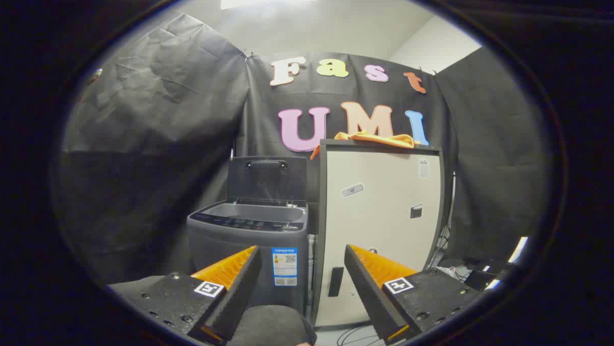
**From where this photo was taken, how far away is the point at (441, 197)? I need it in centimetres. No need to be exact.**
Around 37 cm.

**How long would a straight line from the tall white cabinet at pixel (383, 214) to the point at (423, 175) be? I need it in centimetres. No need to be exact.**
Around 17 cm, point to point.

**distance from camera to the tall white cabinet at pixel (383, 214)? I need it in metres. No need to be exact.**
0.37 m, roughly.

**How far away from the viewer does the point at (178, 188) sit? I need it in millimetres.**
It's 506 mm away.

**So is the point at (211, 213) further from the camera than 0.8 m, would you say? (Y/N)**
N.

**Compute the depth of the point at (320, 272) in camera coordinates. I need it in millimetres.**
Around 371 mm.

